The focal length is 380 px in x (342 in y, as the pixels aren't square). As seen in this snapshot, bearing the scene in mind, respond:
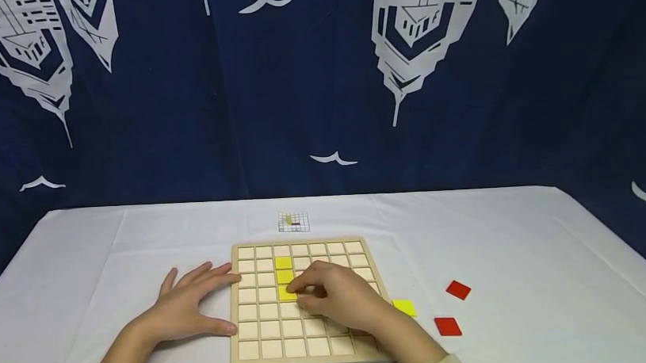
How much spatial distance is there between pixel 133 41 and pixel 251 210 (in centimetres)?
38.3

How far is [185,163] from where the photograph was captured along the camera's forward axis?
2.116 feet

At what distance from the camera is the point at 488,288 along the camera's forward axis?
0.590 metres

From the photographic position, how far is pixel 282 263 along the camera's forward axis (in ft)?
1.958

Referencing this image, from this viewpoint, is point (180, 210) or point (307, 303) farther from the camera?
point (180, 210)

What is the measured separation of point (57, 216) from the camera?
655 millimetres

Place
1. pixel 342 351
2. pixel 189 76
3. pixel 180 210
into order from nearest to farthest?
pixel 342 351 → pixel 189 76 → pixel 180 210

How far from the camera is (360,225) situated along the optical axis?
690 mm

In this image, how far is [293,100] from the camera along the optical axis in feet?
2.018

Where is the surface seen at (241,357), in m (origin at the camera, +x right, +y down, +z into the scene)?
(-0.102, 0.245, 0.466)

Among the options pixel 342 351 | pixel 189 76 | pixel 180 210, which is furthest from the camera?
pixel 180 210

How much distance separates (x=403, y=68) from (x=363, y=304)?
37.6 centimetres

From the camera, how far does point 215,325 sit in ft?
1.566

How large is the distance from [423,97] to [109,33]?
0.476m

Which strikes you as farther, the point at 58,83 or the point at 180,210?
the point at 180,210

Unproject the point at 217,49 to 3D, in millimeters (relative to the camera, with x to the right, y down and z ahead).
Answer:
(-151, -213, 526)

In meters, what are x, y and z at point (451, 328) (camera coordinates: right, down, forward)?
(0.160, 0.211, 0.534)

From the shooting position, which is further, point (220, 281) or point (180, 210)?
point (180, 210)

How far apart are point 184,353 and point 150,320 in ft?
0.227

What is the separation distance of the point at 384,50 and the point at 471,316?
0.424m

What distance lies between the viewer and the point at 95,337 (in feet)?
1.511

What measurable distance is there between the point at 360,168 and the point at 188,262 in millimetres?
361

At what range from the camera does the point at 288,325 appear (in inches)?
20.16
